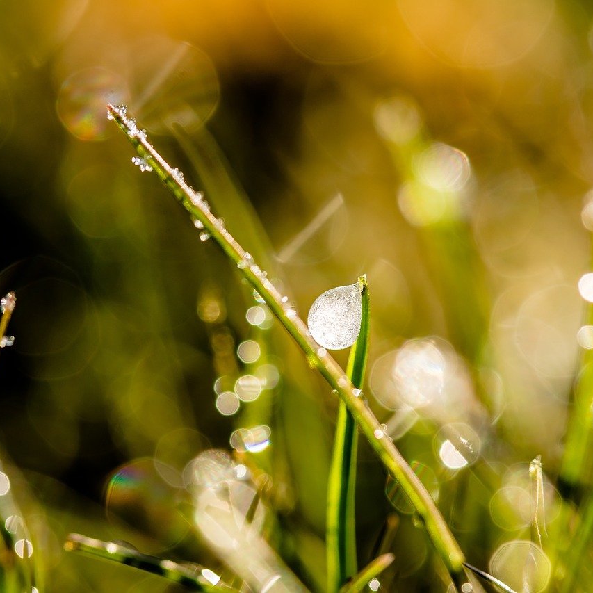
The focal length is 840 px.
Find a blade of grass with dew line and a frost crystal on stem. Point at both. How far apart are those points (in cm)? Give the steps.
Blade of grass with dew line: pixel (300, 336), depth ~ 3.2 cm
Frost crystal on stem: pixel (336, 317), depth ~ 3.5 cm
Offset in the image plane ~ 0.2 cm
Depth offset = 3.5 - 3.2 = 0.3 cm
Total distance = sqrt(offset in the image plane**2 + depth offset**2) = sqrt(0.2**2 + 0.3**2) = 0.4 cm
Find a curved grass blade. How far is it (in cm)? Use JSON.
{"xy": [345, 466], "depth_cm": 3.5}
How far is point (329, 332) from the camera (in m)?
0.035
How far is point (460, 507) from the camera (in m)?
0.046
